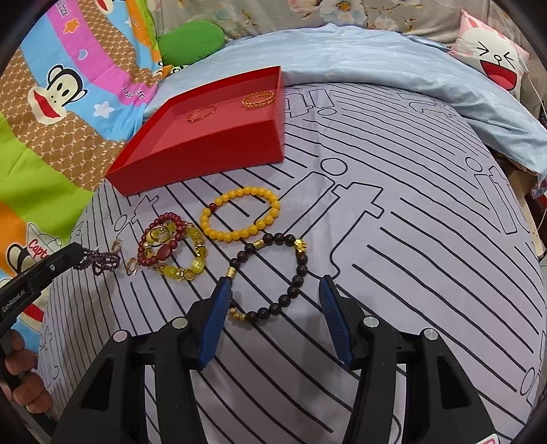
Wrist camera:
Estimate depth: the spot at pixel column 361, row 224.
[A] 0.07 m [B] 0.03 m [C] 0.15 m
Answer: C
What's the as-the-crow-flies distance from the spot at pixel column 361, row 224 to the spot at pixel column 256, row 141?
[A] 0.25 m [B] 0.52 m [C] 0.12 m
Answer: C
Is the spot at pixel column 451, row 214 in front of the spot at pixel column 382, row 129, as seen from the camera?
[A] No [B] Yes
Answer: B
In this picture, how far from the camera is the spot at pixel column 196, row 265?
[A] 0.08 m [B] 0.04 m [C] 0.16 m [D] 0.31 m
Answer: C
